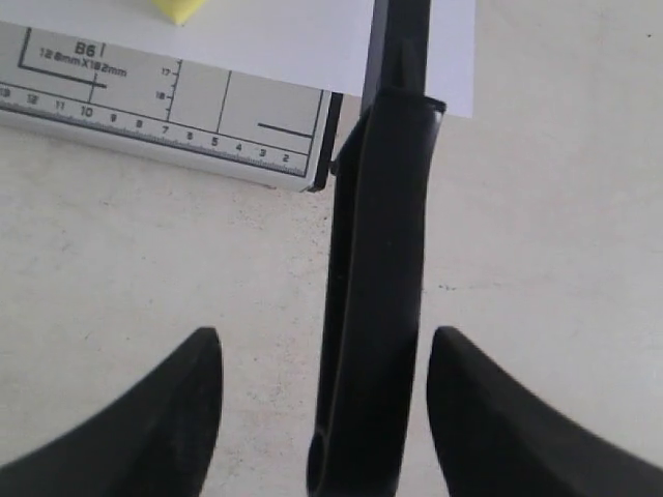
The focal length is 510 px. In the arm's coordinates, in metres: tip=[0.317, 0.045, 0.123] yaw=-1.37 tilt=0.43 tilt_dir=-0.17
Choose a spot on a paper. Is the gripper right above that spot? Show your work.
Paper: at (303, 41)
Where the gripper would land: (327, 362)
Gap right in the picture ≈ 0.005 m (measured in the arm's xy plane; from this camera angle, the point appears left of the landing spot)
Gap up in the picture ≈ 0.116 m
Picture right, in the arm's axes = (cos(yaw), sin(yaw)) = (cos(-1.37), sin(-1.37)) = (0.199, -0.980)
Picture up, in the arm's axes = (-sin(yaw), cos(yaw)) = (0.980, 0.199)
Move = gap right × picture right + gap up × picture up = 0.005 × (0.199, -0.980) + 0.116 × (0.980, 0.199) = (0.115, 0.018) m
Goal = tip + move = (0.317, 0.045) + (0.115, 0.018) = (0.432, 0.063) m
Length of the move = √(0.115² + 0.018²) = 0.116 m
Lined up (within 0.02 m)? 0.116 ≥ 0.02, so no
